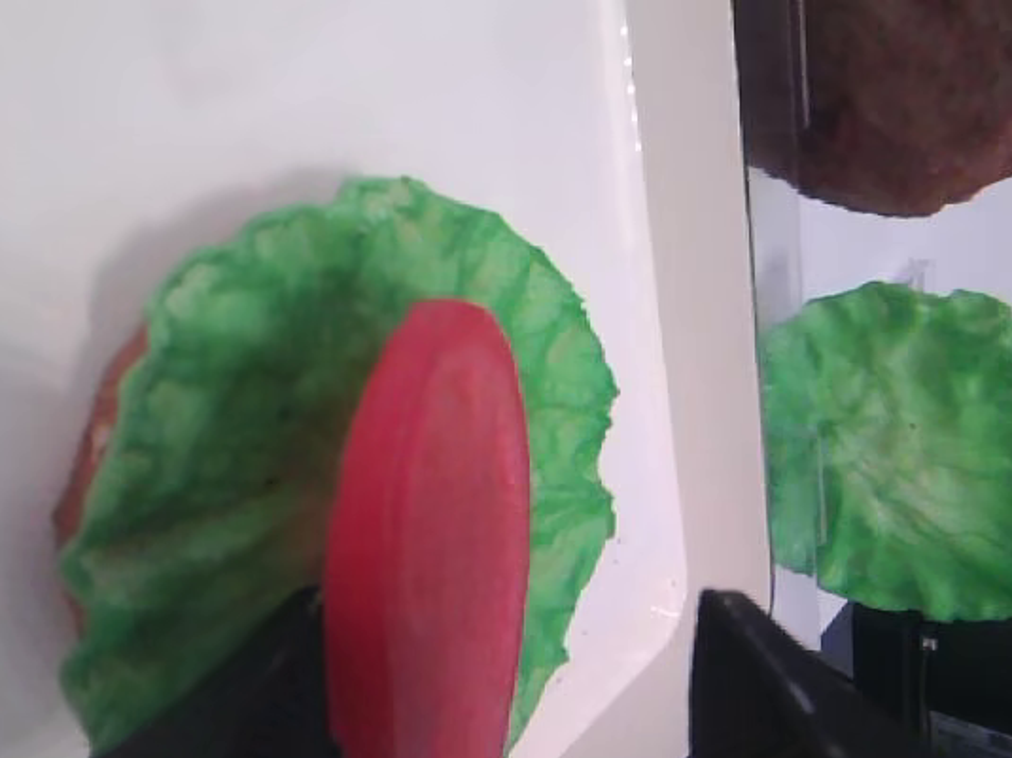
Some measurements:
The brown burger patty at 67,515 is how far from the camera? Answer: 13.0 cm.
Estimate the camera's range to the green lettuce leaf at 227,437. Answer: 13.4 cm.
